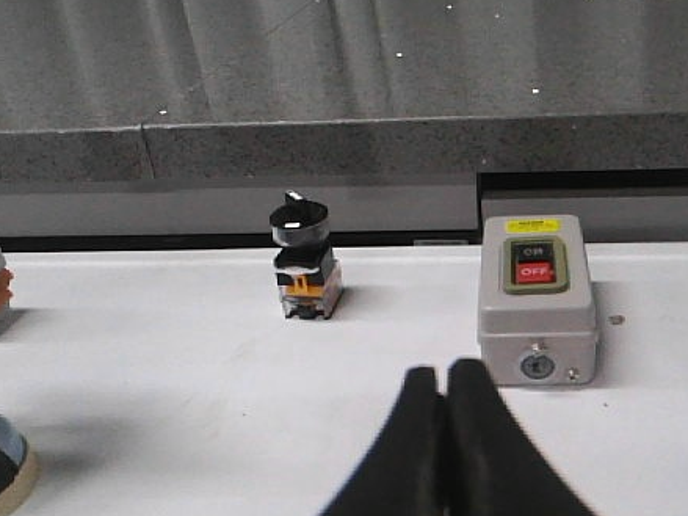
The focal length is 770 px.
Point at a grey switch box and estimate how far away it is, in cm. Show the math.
Position in the image: (535, 295)
Endpoints: (478, 300), (593, 300)
Size in pixels = 593 - 478 = 115 px
True size ≈ 5.6 cm
Distance = focal length * true size / size in pixels = 770 * 5.6 / 115 = 37.5 cm
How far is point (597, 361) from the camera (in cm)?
41.1
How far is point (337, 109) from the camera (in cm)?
52.4
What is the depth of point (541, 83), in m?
0.543
